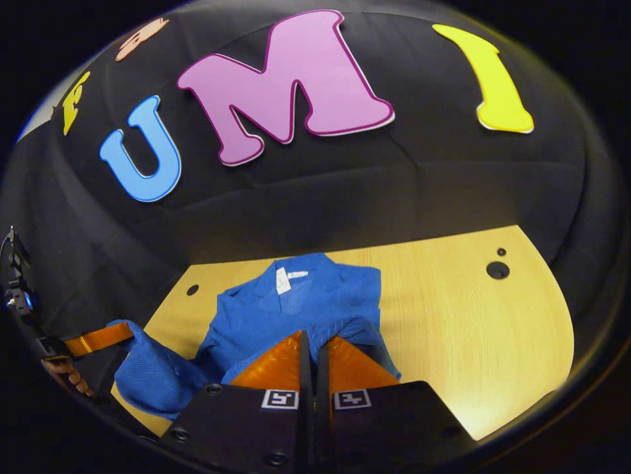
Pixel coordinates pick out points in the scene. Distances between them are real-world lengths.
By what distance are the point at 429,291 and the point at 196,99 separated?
635mm

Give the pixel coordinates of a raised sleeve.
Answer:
(147, 378)

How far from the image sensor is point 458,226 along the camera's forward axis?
0.43m

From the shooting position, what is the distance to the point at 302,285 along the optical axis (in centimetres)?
48.4

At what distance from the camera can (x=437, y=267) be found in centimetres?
40.8

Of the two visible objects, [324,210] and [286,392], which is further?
[324,210]

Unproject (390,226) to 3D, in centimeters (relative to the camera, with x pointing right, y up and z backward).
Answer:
(17.4, 2.9, -47.2)

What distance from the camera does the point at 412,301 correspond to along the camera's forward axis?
36.1 centimetres

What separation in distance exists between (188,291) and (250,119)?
0.63 metres

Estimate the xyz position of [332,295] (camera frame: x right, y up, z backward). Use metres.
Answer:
(0.037, -0.139, -0.432)

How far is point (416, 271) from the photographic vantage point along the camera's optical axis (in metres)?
0.42

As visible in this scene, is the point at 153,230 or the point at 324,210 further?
the point at 153,230

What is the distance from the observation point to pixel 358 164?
1.220 feet

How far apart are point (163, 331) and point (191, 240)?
357 millimetres

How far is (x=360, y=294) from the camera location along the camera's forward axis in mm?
410

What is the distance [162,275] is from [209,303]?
44.7 cm

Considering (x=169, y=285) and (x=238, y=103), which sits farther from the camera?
(x=169, y=285)

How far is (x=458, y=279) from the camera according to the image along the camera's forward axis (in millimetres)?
359
